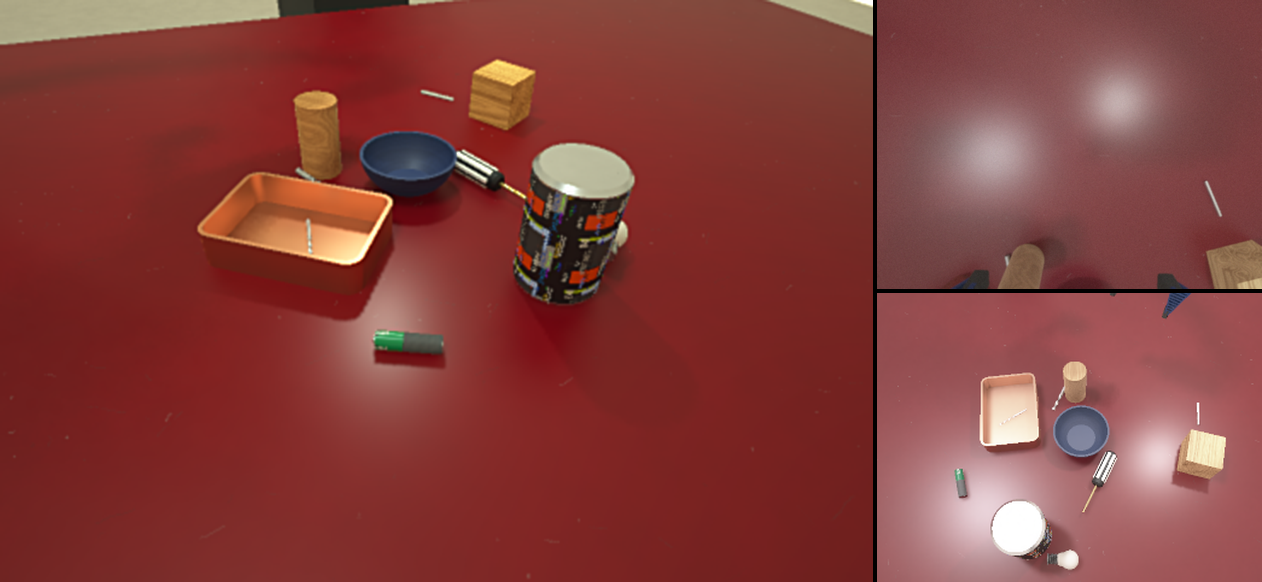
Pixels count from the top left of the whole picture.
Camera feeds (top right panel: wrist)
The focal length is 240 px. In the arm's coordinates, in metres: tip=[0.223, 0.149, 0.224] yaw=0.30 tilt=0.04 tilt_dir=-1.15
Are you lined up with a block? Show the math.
Block: at (1237, 266)
Spot straight below the gripper: (1072, 181)
Offset right in the image ≈ 0.177 m
Offset up in the image ≈ -0.081 m
Image right, in the arm's axes = (cos(yaw), sin(yaw)) = (cos(0.30), sin(0.30)) = (0.955, 0.296)
Image up, in the arm's axes = (-sin(yaw), cos(yaw)) = (-0.296, 0.955)
Move = offset right × image right + offset up × image up = 0.177 × (0.955, 0.296) + (-0.081) × (-0.296, 0.955) = (0.193, -0.025) m
Target = tip + move = (0.223, 0.149) + (0.193, -0.025) = (0.416, 0.124) m
Distance to move = √(0.193² + (-0.025)²) = 0.195 m
Lined up (within 0.02 m)? 0.195 ≥ 0.02, so no
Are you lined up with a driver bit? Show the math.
Driver bit: at (1212, 198)
Spot straight below the gripper: (1072, 181)
Offset right in the image ≈ 0.163 m
Offset up in the image ≈ -0.017 m
Image right, in the arm's axes = (cos(yaw), sin(yaw)) = (cos(0.30), sin(0.30)) = (0.955, 0.296)
Image up, in the arm's axes = (-sin(yaw), cos(yaw)) = (-0.296, 0.955)
Move = offset right × image right + offset up × image up = 0.163 × (0.955, 0.296) + (-0.017) × (-0.296, 0.955) = (0.161, 0.032) m
Target = tip + move = (0.223, 0.149) + (0.161, 0.032) = (0.384, 0.181) m
Distance to move = √(0.161² + 0.032²) = 0.164 m
Lined up (within 0.02 m)? 0.164 ≥ 0.02, so no
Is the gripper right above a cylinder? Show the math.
Cylinder: at (1024, 268)
Spot straight below the gripper: (1072, 181)
Offset right in the image ≈ -0.050 m
Offset up in the image ≈ -0.080 m
Image right, in the arm's axes = (cos(yaw), sin(yaw)) = (cos(0.30), sin(0.30)) = (0.955, 0.296)
Image up, in the arm's axes = (-sin(yaw), cos(yaw)) = (-0.296, 0.955)
Move = offset right × image right + offset up × image up = -0.050 × (0.955, 0.296) + (-0.080) × (-0.296, 0.955) = (-0.024, -0.091) m
Target = tip + move = (0.223, 0.149) + (-0.024, -0.091) = (0.199, 0.058) m
Distance to move = √((-0.024)² + (-0.091)²) = 0.094 m
Lined up (within 0.02 m)? 0.094 ≥ 0.02, so no
